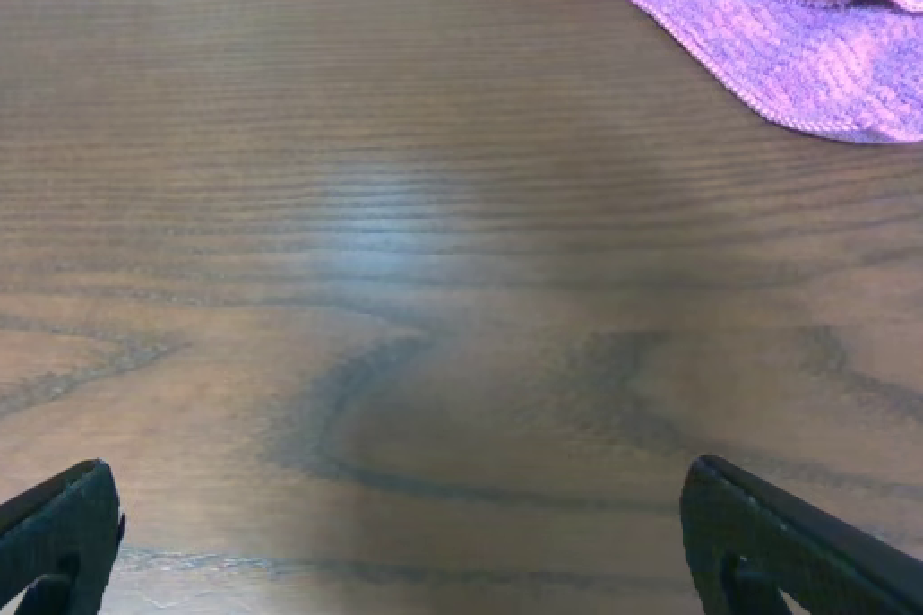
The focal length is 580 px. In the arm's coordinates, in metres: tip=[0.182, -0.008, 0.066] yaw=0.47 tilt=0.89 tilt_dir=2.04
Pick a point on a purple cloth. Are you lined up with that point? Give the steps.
Purple cloth: at (836, 43)
Spot straight below the gripper: (391, 534)
Offset right in the picture ~ 0.178 m
Offset up in the picture ~ 0.182 m
Picture right, in the arm's axes = (cos(yaw), sin(yaw)) = (cos(0.47), sin(0.47)) = (0.892, 0.453)
Picture up, in the arm's axes = (-sin(yaw), cos(yaw)) = (-0.453, 0.892)
Move = offset right * picture right + offset up * picture up = 0.178 * (0.892, 0.453) + 0.182 * (-0.453, 0.892) = (0.076, 0.243) m
Goal = tip + move = (0.182, -0.008) + (0.076, 0.243) = (0.258, 0.235) m
Length of the move = sqrt(0.076**2 + 0.243**2) = 0.255 m
Lined up (within 0.02 m)? 0.255 >= 0.02, so no
